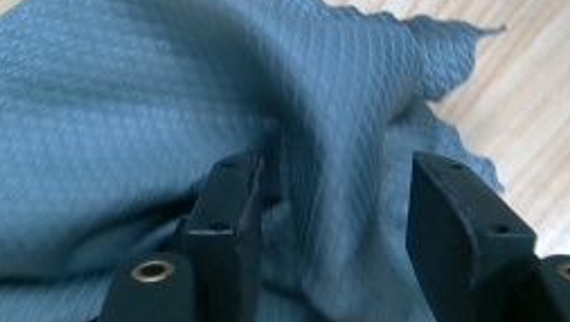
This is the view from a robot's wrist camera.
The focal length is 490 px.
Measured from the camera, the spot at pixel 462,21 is 6.5 inches away.
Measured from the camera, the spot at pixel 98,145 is 4.0 inches away.
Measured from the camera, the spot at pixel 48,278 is 3.8 inches away.
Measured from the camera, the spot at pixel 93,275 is 3.9 inches away.
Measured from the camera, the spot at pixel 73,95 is 4.1 inches away.
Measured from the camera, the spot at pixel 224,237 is 2.7 inches away.
